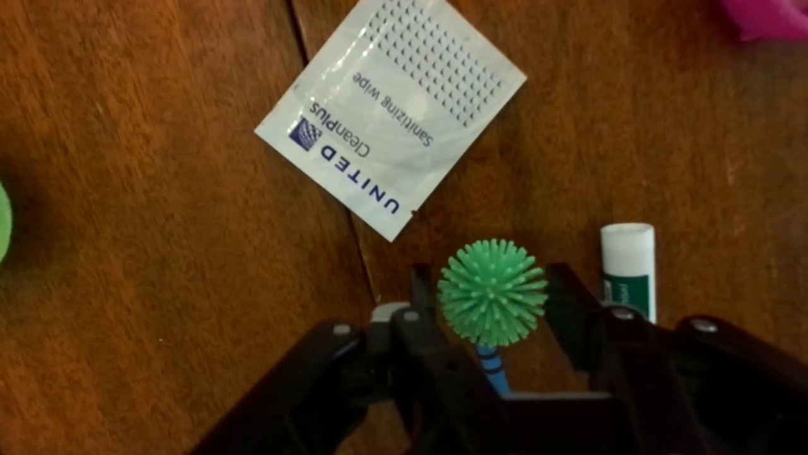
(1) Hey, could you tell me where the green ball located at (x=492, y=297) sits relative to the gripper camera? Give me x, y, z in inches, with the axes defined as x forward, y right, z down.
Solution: (6.3, 1.2, 0.9)
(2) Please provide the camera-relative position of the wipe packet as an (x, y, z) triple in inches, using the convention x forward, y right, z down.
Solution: (6.7, -0.1, -2.0)
